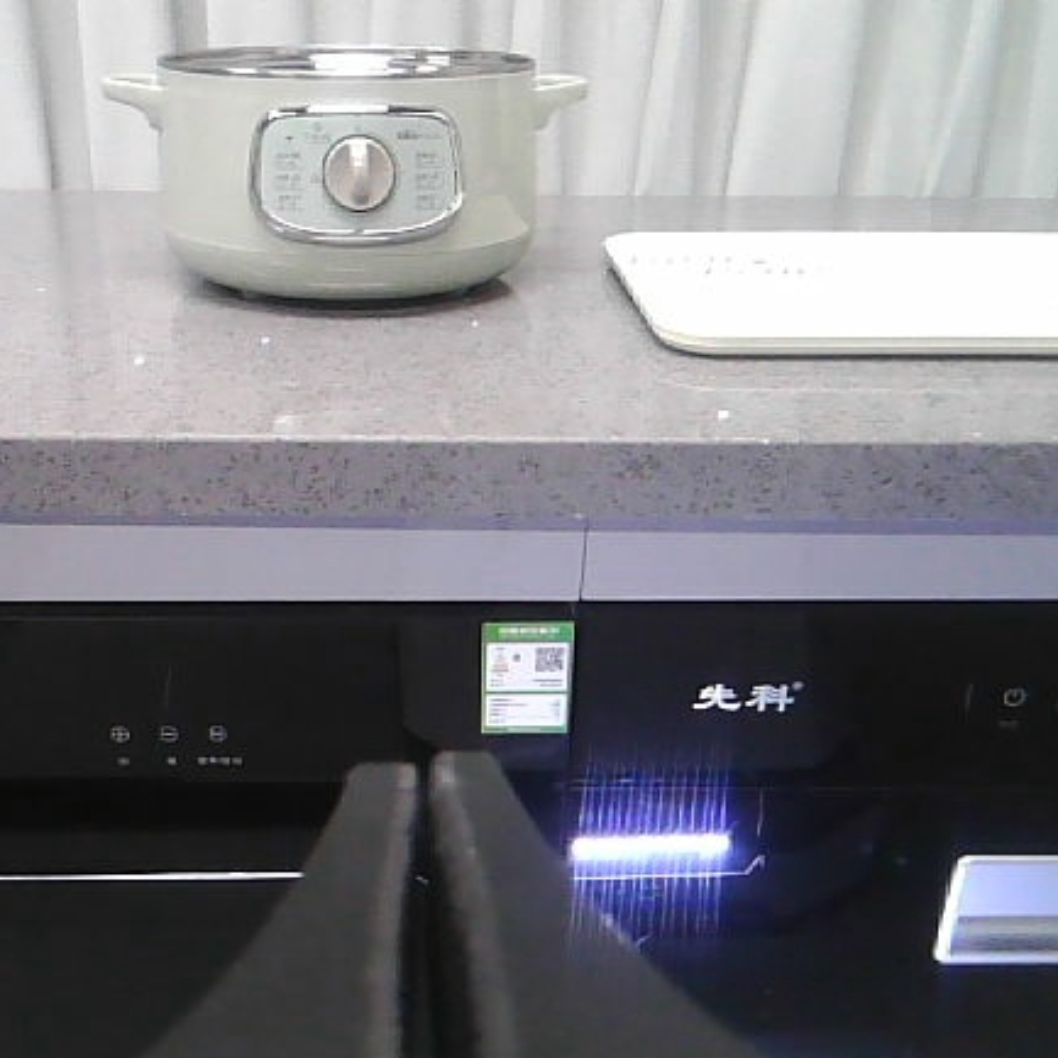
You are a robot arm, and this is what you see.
What's the grasp width for the round dial?
=> The real width of the round dial is roughly 39 mm.
How far does the round dial lie from the point of view of this shot?
=> Looking through the camera, the round dial is about 664 mm away.
